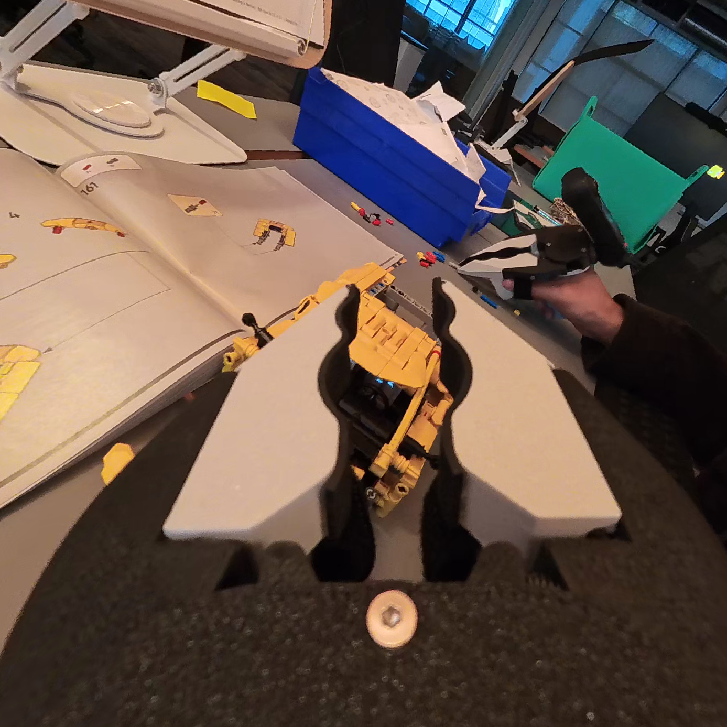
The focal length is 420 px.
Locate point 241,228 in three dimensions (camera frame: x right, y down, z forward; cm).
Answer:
(-10.4, -11.9, 36.5)

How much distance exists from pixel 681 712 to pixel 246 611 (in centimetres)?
4.8

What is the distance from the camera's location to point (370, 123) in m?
0.513

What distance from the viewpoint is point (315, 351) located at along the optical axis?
0.101 meters

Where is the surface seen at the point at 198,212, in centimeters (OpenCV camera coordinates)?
(-13.0, -12.4, 34.0)

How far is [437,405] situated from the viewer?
276 mm

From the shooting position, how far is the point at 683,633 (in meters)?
0.052

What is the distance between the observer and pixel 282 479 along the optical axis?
7.4 centimetres

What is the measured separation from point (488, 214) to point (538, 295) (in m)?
0.183

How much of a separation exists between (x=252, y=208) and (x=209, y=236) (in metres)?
0.094

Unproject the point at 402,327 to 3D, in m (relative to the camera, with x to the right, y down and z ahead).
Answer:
(0.025, -0.024, 0.257)

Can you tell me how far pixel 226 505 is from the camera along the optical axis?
0.233ft

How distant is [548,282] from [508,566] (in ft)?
1.617

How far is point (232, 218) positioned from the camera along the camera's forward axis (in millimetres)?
370

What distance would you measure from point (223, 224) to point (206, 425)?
311 millimetres

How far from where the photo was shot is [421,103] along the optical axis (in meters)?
0.650

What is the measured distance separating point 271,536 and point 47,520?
158mm

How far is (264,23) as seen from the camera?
35.7 centimetres
